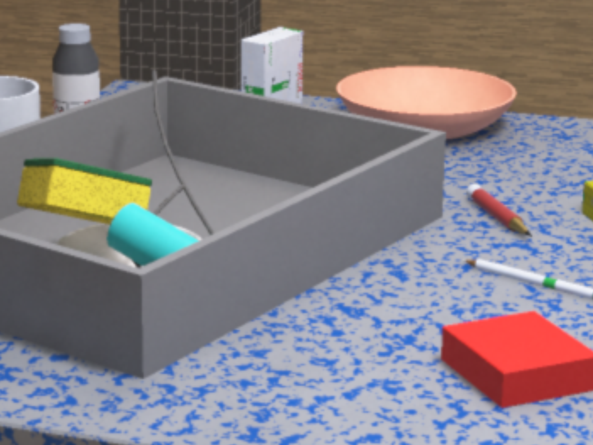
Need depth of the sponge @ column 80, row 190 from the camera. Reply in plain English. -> The sponge @ column 80, row 190 lies at roughly 1.26 m from the camera.
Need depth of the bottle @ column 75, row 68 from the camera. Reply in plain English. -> The bottle @ column 75, row 68 lies at roughly 1.63 m from the camera.
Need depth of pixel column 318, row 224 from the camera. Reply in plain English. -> Pixel column 318, row 224 lies at roughly 1.28 m from the camera.
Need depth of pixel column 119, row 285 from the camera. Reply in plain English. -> Pixel column 119, row 285 lies at roughly 1.13 m from the camera.
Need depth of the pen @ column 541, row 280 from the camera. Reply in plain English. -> The pen @ column 541, row 280 lies at roughly 1.30 m from the camera.
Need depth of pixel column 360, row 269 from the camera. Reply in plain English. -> Pixel column 360, row 269 lies at roughly 1.33 m from the camera.
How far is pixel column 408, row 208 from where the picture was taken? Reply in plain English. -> The image puts pixel column 408, row 208 at a depth of 1.40 m.
